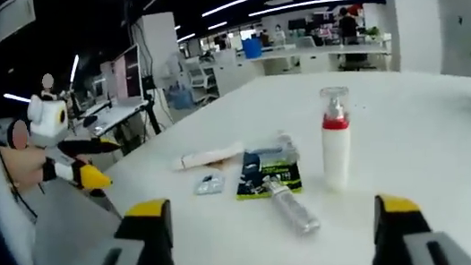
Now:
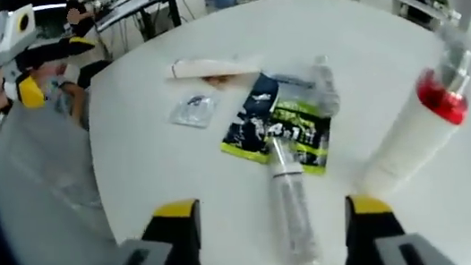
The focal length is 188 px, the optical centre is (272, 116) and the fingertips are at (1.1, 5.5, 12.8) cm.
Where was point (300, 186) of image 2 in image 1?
[289, 195]
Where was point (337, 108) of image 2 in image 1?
[298, 156]
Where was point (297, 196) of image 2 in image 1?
[289, 199]
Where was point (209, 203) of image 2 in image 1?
[239, 229]
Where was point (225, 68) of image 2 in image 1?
[221, 154]
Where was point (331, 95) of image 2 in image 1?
[292, 149]
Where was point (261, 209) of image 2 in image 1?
[274, 219]
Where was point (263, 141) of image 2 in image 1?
[262, 186]
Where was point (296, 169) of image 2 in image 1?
[284, 188]
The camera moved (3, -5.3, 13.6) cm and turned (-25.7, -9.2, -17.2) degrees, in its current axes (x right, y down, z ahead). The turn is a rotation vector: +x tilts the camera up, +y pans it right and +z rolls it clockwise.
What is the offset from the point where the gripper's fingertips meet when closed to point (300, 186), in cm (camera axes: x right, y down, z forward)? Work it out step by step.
In image 1: (289, 195)
Lens distortion: small
With the camera's turn undone = (289, 195) rotated by (25.7, 9.2, 17.2) degrees = (307, 114)
Parallax in y = 114 − 186 = -72 px
Pixels from centre = 114 − 116 = -2 px
Depth = (focal length × move down − pixels from centre × move ahead) / parallax = (188 × (-5.3) − (-2) × 13.6) / (-72) = (-996.4 − (-27.2)) / (-72) = -969.2 / (-72) = 13.5 cm
Right of the camera ≈ 2.2 cm
Down from the camera ≈ 5.4 cm
Offset = (right, down, depth) − fingertips = (2.2, 5.4, 13.5) − (1.1, 5.5, 12.8) = (1.1, -0.1, 0.7) cm
Would the fingertips close on that exact spot? maybe
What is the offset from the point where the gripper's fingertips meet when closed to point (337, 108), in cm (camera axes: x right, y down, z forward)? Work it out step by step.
In image 1: (298, 156)
Lens distortion: too large to triangulate
Depth by eye ≈ 21.3 cm
Right of the camera ≈ 7.7 cm
Down from the camera ≈ -0.9 cm
Offset = (right, down, depth) − fingertips = (7.7, -0.9, 21.3) − (1.1, 5.5, 12.8) = (6.6, -6.4, 8.5) cm
Would the fingertips close on that exact spot? no
